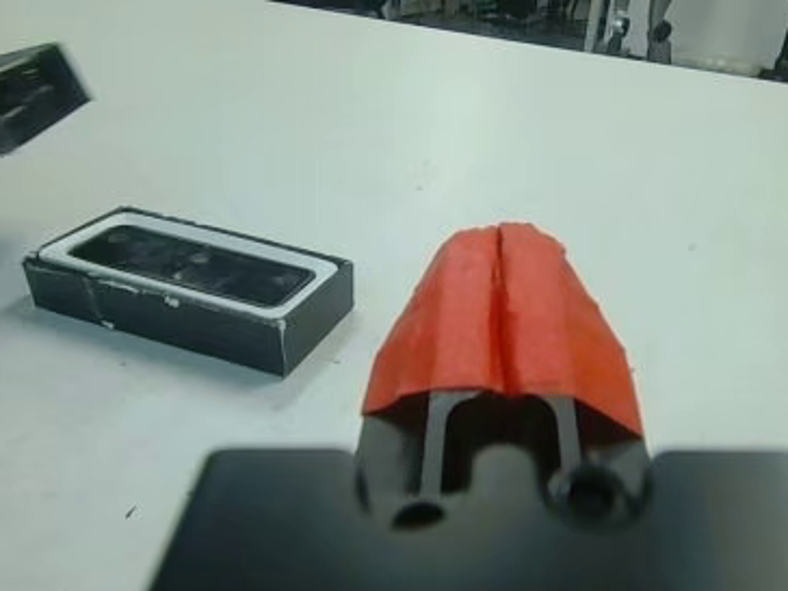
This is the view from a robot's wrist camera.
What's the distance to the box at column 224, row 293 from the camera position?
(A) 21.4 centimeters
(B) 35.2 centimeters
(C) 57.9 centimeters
A
